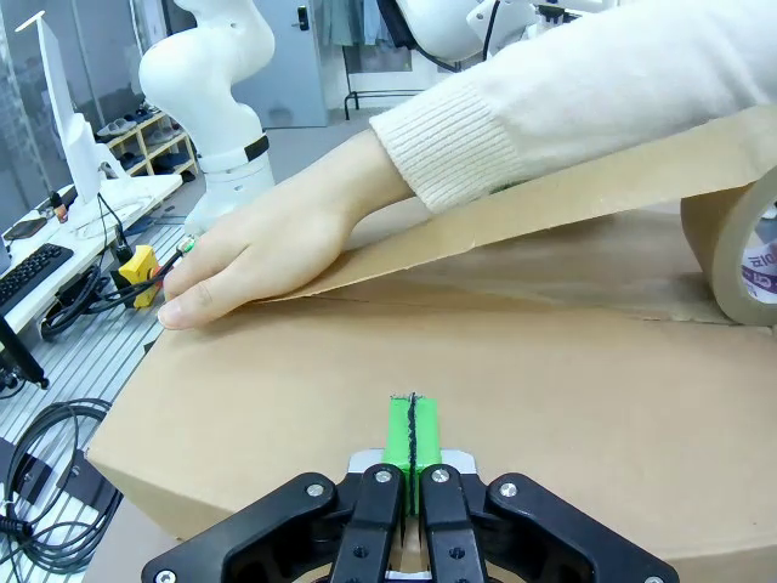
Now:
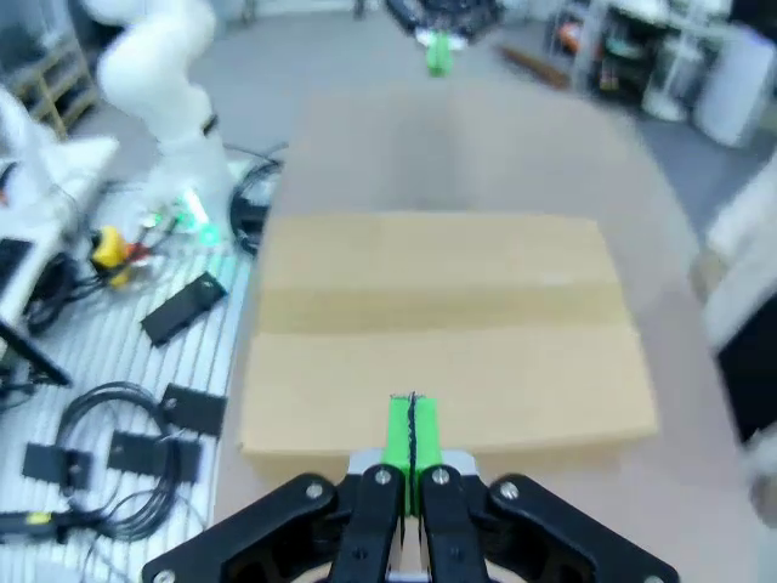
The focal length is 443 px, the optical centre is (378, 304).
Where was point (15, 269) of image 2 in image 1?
[45, 271]
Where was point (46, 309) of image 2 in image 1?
[61, 315]
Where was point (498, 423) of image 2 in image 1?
hidden
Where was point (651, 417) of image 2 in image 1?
out of view
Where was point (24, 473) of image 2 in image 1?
out of view
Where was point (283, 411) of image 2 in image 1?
[146, 419]
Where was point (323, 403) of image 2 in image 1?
[199, 420]
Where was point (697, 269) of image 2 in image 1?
out of view
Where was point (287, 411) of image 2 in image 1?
[150, 420]
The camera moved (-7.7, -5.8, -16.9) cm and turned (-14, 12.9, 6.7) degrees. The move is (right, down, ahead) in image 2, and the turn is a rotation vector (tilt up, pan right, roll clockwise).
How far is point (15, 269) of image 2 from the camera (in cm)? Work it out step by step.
Same point in image 1: (45, 271)
Lens distortion: too large to triangulate
Depth by eye ≈ 69.7 cm
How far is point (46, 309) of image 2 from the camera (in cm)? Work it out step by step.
Same point in image 1: (61, 315)
Lens distortion: too large to triangulate
Depth by eye ≈ 68.0 cm
